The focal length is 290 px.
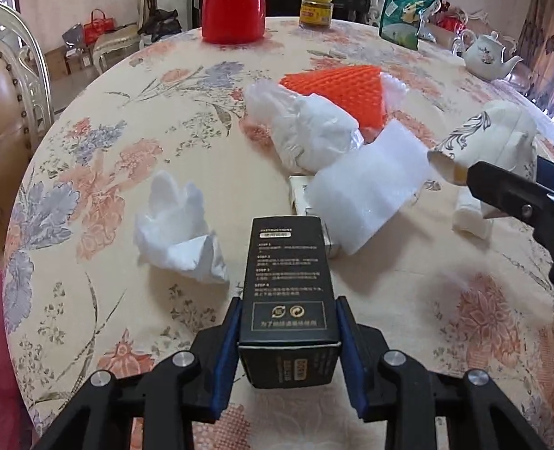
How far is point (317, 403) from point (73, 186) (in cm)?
27.3

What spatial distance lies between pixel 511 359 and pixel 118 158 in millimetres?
390

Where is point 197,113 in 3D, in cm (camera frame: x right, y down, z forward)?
(-9.2, -12.9, 30.5)

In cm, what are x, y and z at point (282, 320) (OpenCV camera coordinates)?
(0.2, 3.6, 10.4)

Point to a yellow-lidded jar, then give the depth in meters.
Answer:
[317, 9], 0.591 meters

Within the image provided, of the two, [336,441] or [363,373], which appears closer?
[363,373]

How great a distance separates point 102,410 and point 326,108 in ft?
0.712

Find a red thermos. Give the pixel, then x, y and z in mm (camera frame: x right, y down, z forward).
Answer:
[233, 1], at (-90, -439, 427)

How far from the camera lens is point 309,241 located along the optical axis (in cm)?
14.1

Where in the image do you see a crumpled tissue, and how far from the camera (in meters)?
(180, 232), 0.147 meters

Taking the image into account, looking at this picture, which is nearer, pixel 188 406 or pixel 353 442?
pixel 188 406

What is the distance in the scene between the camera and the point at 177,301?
165 millimetres

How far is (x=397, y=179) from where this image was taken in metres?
0.173

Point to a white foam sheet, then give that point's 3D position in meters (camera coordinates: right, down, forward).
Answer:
(364, 190), at (0.053, -0.021, 0.166)

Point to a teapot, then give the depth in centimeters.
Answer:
[487, 56], 54.7 centimeters

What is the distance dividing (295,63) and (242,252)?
0.384 m

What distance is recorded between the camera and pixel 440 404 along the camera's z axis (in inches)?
2.27

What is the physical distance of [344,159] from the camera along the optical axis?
180 millimetres

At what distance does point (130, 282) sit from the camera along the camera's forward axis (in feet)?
0.558

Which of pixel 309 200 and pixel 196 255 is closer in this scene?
pixel 196 255

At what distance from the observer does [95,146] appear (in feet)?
0.865

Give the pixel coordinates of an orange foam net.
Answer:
(342, 88)

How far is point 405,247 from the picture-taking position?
202 millimetres
